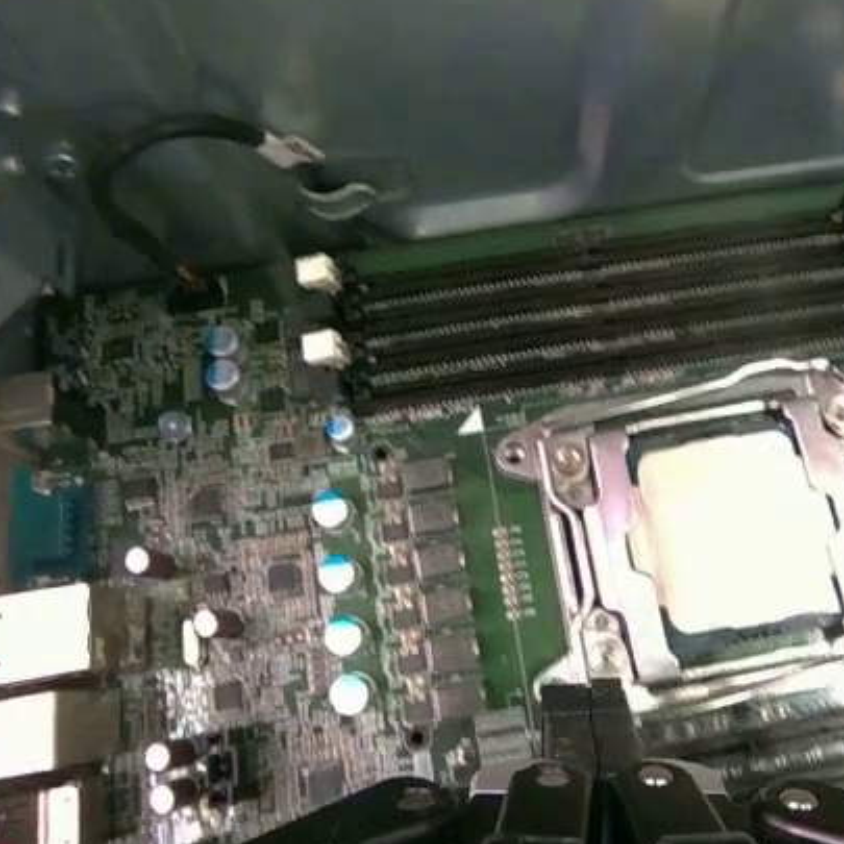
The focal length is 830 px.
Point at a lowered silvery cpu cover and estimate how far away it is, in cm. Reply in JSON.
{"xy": [724, 522], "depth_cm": 19.3}
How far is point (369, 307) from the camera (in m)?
0.212
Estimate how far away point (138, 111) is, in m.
0.162
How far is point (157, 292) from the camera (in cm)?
21.6
